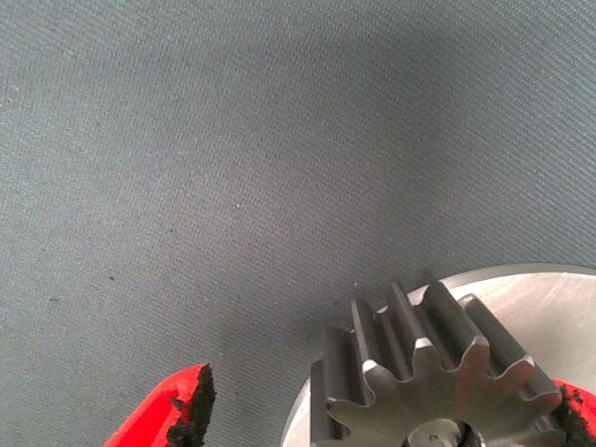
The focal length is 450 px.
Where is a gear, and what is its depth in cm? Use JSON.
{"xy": [433, 406], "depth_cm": 7.9}
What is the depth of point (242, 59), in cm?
9.7
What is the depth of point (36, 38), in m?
0.093
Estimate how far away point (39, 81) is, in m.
0.096
